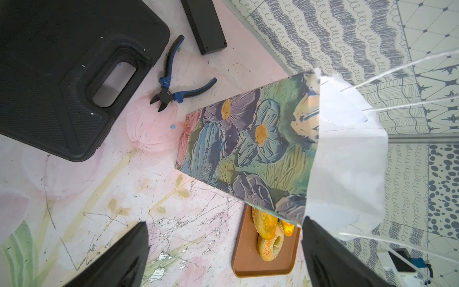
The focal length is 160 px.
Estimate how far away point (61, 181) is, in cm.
23.1
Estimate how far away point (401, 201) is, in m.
0.656
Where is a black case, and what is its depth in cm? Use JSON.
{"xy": [66, 42], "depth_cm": 19.1}
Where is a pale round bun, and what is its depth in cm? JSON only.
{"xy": [270, 246], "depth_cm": 41.8}
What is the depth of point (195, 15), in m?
0.335
